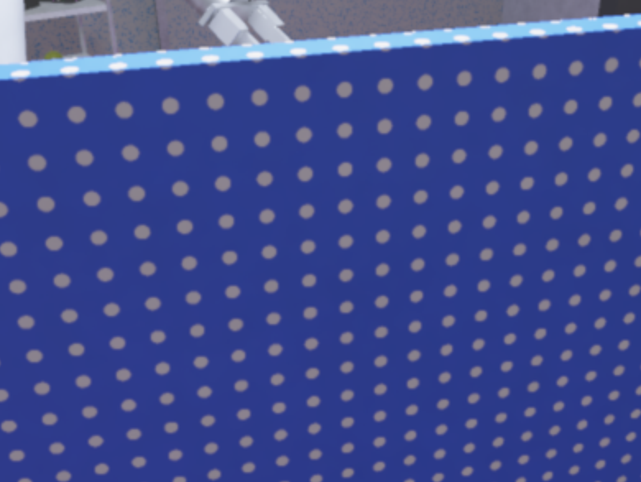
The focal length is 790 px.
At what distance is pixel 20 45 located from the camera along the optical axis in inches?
31.49

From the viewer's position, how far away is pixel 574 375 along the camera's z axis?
1.334ft

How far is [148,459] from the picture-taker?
364 mm

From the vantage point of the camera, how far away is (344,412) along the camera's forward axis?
0.38m

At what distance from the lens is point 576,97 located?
0.33 m

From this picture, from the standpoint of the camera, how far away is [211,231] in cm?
31.9

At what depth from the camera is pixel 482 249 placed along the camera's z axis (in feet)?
1.17

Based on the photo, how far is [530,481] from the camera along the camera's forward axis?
0.43 m

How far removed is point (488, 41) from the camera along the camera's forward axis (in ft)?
1.02
